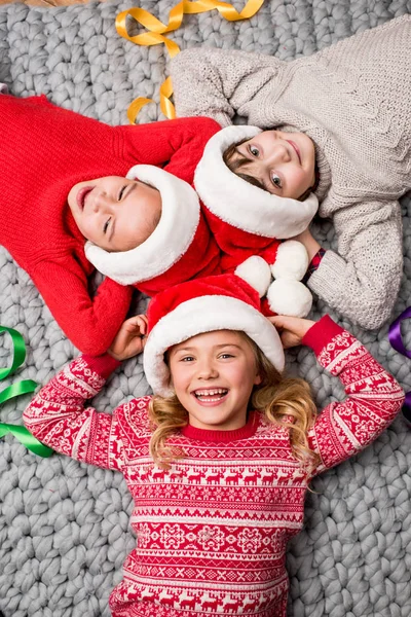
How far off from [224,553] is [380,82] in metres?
0.86

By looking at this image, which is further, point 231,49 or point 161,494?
point 231,49

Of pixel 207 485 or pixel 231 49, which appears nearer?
pixel 207 485

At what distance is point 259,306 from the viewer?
3.81ft

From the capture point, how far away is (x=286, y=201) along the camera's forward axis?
1.15 m

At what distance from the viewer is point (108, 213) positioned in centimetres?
116

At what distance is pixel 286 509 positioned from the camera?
3.60 feet

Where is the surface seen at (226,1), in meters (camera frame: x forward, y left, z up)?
(1.38, -0.04, 0.64)

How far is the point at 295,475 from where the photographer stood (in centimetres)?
110

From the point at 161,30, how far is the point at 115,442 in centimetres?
84

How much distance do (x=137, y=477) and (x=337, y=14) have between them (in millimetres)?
1004

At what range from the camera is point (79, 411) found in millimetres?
1197

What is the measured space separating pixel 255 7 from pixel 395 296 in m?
0.67

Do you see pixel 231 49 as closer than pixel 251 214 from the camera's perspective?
No

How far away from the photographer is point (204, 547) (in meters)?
1.05

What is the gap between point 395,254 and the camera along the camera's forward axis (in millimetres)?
1191

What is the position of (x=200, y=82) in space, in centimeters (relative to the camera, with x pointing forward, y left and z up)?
(129, 1, 44)

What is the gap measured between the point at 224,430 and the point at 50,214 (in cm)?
52

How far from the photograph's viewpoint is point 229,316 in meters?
1.07

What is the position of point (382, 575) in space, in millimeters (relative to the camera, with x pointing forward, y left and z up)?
(1167, -314, -473)

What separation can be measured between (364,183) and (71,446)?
28.3 inches
